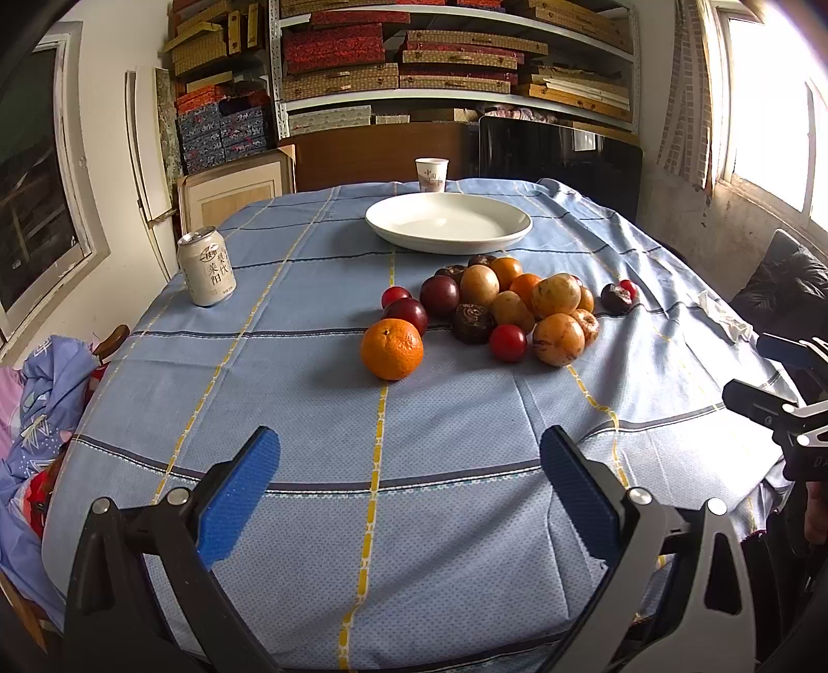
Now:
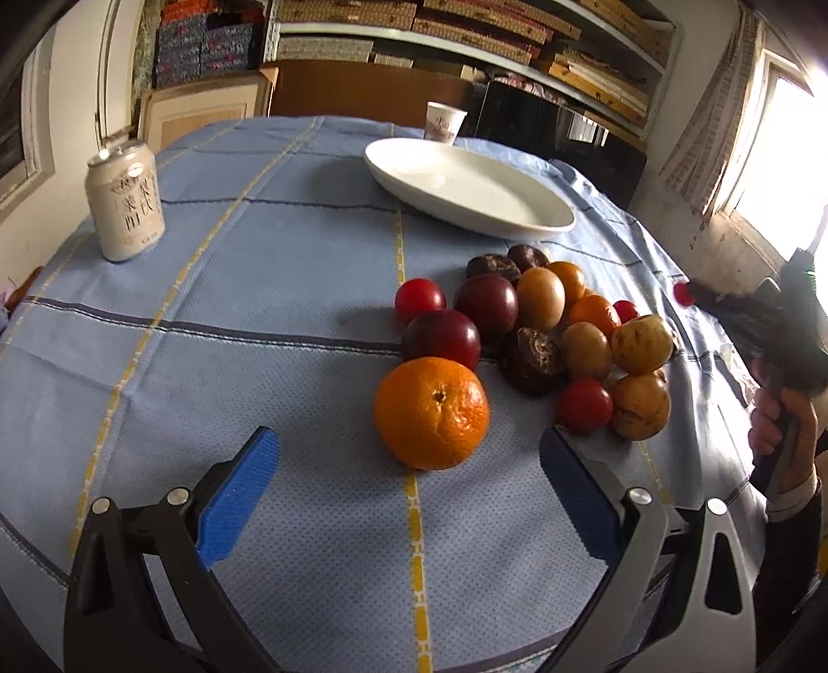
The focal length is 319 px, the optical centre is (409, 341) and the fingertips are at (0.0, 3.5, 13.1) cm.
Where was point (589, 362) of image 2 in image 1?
[506, 314]
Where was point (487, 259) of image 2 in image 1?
[447, 269]
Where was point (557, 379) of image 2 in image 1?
[486, 330]
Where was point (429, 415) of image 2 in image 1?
[380, 341]
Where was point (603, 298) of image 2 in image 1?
[533, 275]
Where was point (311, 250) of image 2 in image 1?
[335, 285]
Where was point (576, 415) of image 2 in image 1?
[498, 349]
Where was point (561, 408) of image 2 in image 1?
[489, 347]
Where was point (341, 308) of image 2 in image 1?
[353, 313]
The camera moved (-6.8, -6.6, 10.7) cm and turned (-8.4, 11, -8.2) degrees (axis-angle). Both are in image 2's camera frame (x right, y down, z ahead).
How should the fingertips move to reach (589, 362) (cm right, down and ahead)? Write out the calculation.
Match in image 1: (506, 314)
Lens distortion: too large to triangulate
Estimated depth ~ 16.5 cm
Right of the camera ~ 10.5 cm
Down from the camera ~ 1.2 cm
From the fingertips = (right, down, depth) - fingertips = (10.5, 1.2, 16.5) - (0.0, 3.5, 13.1) = (10.5, -2.3, 3.4) cm
Would closing now pinch that exact spot? no
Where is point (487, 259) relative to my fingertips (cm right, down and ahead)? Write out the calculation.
Match in image 1: (447, 269)
Lens distortion: small
Corrected for the turn = (447, 269) rotated by (8.4, -11, 8.2) degrees = (400, 221)
Disparity in x = 400 - 487 = -87 px
Pixels from centre = 400 - 409 = -9 px
Depth = (focal length * move right - pixels from centre * move ahead) / disparity = (319 * (-6.8) - (-9) * 10.7) / (-87) = (-2169.2 - (-96.3)) / (-87) = -2072.9 / (-87) = 23.8 cm
Right of the camera ~ 6.1 cm
Down from the camera ~ -6.4 cm
From the fingertips = (right, down, depth) - fingertips = (6.1, -6.4, 23.8) - (0.0, 3.5, 13.1) = (6.1, -9.9, 10.7) cm
Would closing now pinch that exact spot? no
